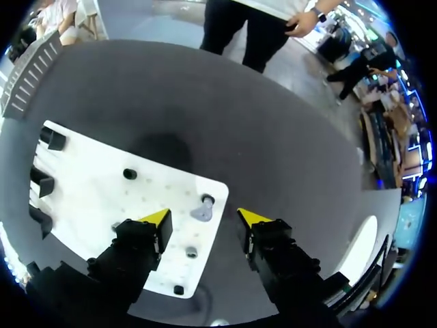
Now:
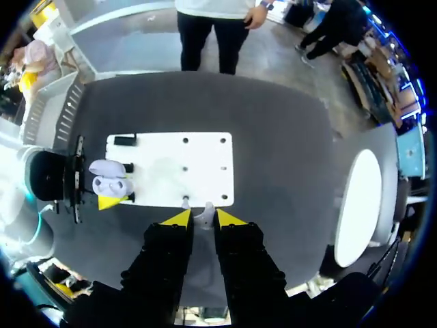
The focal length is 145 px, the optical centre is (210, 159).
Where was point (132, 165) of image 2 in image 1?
[53, 180]
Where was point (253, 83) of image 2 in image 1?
[288, 96]
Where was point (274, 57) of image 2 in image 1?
[298, 83]
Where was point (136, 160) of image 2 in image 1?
[60, 174]
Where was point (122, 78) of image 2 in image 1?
[98, 44]
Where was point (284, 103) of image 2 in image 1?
[324, 145]
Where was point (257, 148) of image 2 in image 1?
hidden
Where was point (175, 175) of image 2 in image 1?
[100, 227]
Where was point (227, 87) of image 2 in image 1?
[243, 87]
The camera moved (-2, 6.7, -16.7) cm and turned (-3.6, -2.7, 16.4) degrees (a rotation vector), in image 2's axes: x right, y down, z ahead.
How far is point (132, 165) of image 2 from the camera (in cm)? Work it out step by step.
Same point in image 1: (53, 180)
Lens distortion: too large to triangulate
Estimated depth ≈ 27.5 cm
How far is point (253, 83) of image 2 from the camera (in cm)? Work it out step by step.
Same point in image 1: (288, 96)
Lens distortion: too large to triangulate
Estimated depth ≈ 34.5 cm
